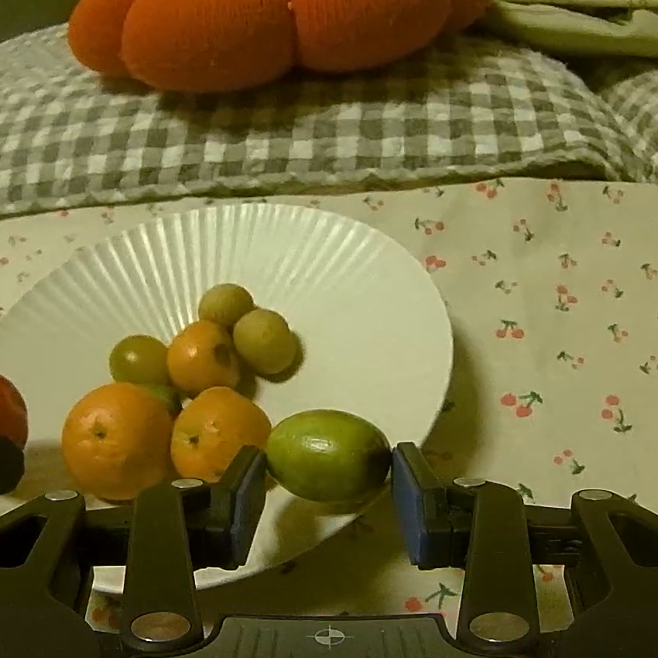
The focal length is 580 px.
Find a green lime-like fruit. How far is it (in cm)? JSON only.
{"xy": [328, 454], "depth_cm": 13.3}
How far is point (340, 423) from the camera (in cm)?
13.8
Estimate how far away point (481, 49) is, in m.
0.456
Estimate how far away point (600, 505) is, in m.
0.085
